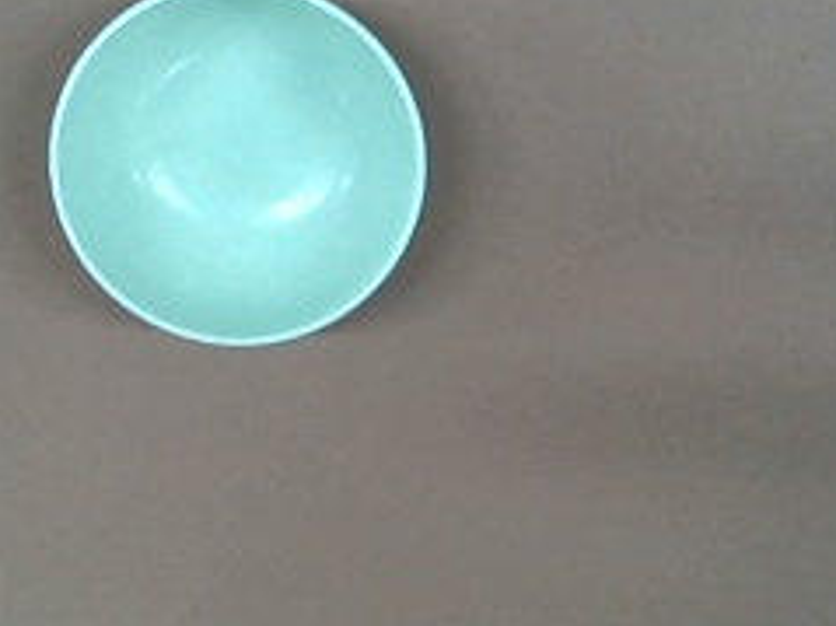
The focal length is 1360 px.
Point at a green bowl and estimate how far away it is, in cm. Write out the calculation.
Pixel: (236, 159)
Edge pixels: (104, 27), (372, 295)
Size in the image = √((372 - 104)² + (295 - 27)²) = 379 px
Actual size ≈ 13.8 cm
Distance = focal length · actual size / size in the image = 1360 · 13.8 / 379 = 49.5 cm
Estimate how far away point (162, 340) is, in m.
0.565
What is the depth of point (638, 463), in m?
0.579
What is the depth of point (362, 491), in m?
0.582
